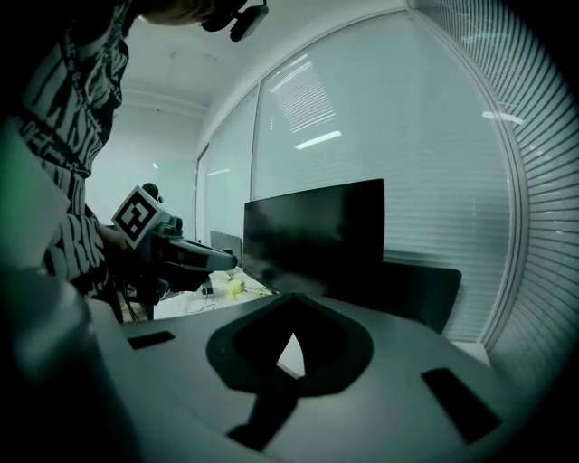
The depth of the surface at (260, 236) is 0.567 meters.
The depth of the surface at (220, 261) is 0.180 meters.
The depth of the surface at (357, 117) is 0.428 meters.
